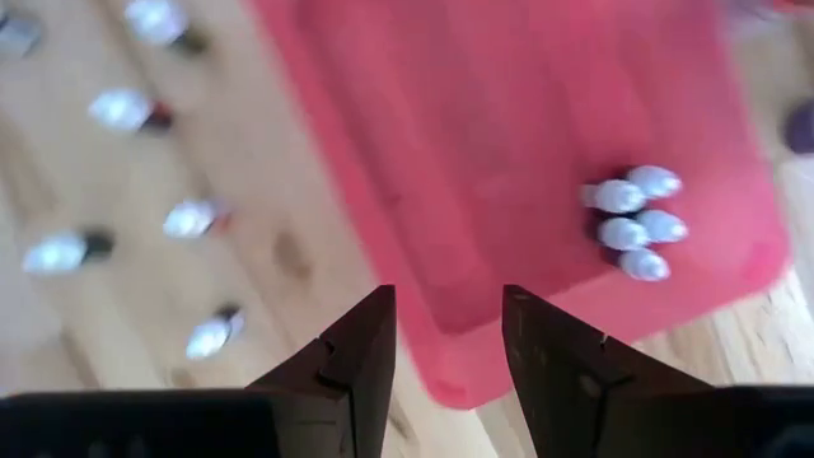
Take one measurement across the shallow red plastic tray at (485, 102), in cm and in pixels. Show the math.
Physical size ≈ 23.0 cm
Opposite edges: (348, 210), (725, 57)
Apparent size = √((725 − 348)² + (210 − 57)²) = 407 px
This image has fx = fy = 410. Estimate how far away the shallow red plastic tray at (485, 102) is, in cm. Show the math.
Distance from the camera = focal length × physical size / apparent size = 410 × 23.0 / 407 = 23.2 cm
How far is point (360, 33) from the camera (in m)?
0.243
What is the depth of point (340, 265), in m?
0.262
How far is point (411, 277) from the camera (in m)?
0.262
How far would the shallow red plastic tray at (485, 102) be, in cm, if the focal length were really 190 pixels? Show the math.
Distance from the camera = focal length × physical size / apparent size = 190 × 23.0 / 407 = 10.7 cm
